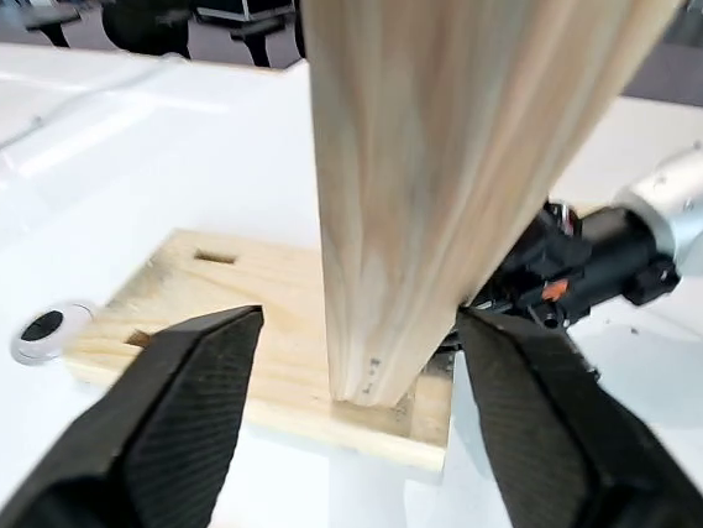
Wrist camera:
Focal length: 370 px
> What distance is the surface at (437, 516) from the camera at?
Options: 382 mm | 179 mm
179 mm
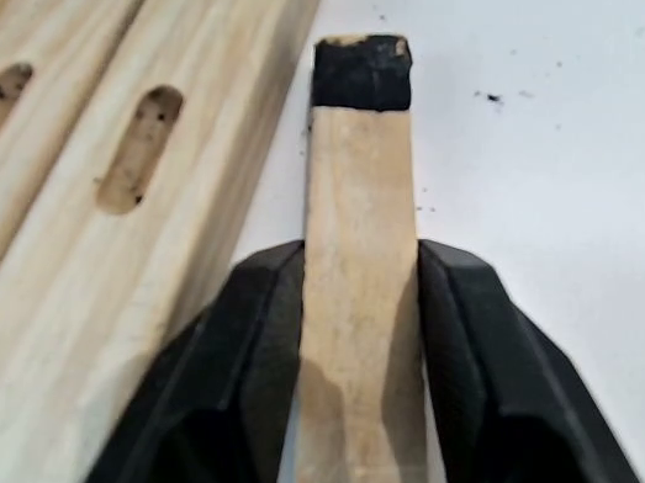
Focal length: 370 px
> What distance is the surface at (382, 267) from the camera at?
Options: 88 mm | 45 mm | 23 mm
88 mm
